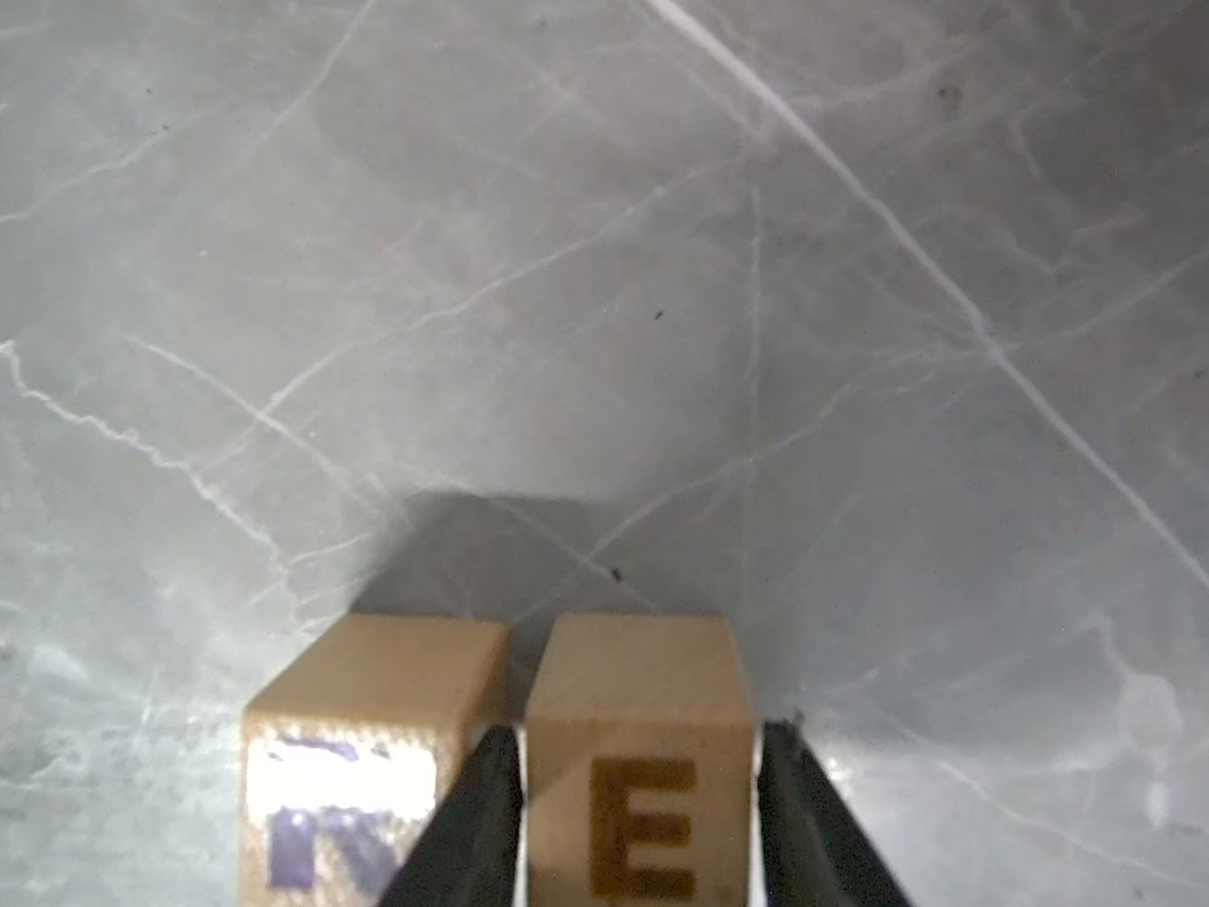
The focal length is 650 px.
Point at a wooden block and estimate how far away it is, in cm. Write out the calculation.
Location: (638, 711)
Endpoints: (528, 773), (751, 777)
Span in the image = sqrt((751 - 528)^2 + (777 - 773)^2) = 223 px
Real span ≈ 2.8 cm
Distance = focal length * real span / span in the image = 650 * 2.8 / 223 = 8.2 cm
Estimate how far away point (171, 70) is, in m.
0.11
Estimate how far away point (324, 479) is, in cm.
11.2
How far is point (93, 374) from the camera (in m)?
0.11
